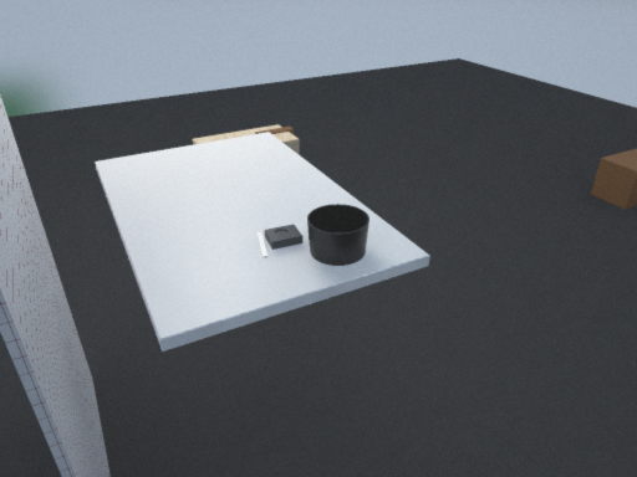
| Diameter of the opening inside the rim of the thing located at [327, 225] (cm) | 12.4 |
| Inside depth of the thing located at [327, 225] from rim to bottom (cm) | 7.4 |
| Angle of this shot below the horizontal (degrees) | 31 |
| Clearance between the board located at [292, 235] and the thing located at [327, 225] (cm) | 2.0 |
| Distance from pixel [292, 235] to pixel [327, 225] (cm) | 8.2 |
